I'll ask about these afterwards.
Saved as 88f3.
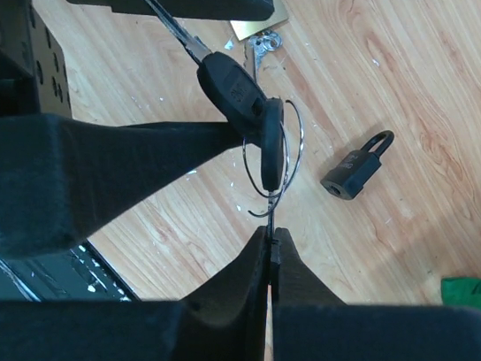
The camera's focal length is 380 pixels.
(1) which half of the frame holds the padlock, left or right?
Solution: right
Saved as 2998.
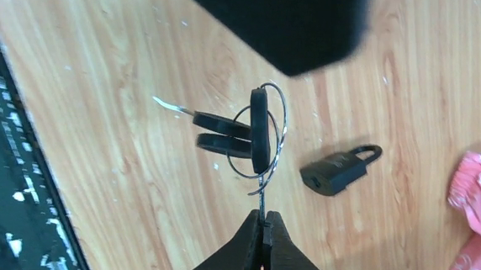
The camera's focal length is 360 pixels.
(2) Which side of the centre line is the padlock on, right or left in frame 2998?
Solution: right
